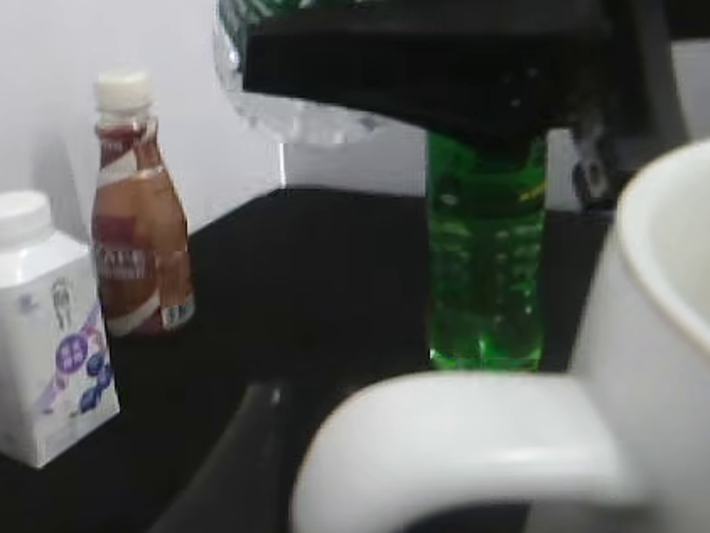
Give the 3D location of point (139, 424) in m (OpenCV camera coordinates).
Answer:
(-0.094, 0.069, 0.361)

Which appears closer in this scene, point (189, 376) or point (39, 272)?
point (39, 272)

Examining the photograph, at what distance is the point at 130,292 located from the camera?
41.5cm

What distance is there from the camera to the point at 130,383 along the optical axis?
38.7 cm

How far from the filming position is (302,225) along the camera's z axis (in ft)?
1.76

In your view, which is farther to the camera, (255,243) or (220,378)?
(255,243)

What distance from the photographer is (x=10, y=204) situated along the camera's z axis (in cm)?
34.0

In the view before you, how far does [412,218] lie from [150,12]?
0.23 meters

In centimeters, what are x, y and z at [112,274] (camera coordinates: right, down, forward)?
(-12.4, 0.4, 41.7)

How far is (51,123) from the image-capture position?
0.49m

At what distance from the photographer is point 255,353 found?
408mm

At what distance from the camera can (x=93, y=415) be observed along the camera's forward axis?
0.36 meters

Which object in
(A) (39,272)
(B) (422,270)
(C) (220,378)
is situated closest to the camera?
(A) (39,272)

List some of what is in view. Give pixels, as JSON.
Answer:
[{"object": "handle", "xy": [462, 463]}]

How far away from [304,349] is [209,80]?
294 millimetres

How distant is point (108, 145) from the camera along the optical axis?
0.41 m

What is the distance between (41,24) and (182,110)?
144 millimetres

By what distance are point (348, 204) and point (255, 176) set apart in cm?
16.5
